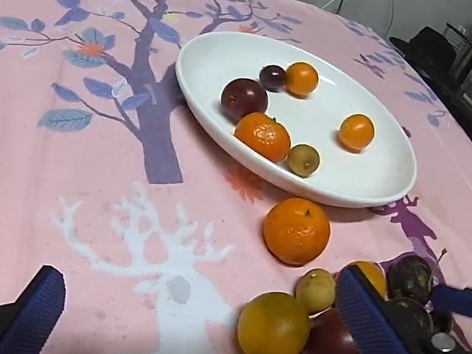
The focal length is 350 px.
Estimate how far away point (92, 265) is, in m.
0.180
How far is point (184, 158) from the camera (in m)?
0.253
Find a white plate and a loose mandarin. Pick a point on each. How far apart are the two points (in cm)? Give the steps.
White plate: at (373, 176), depth ≈ 31.2 cm
Loose mandarin: at (295, 230), depth ≈ 20.6 cm
Gap across the image ≈ 11.6 cm
Depth gap = 31.2 − 20.6 = 10.6 cm
Distance = √(gap across the image² + depth gap²) = √(11.6² + 10.6²) = 15.7 cm
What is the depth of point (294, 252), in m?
0.206
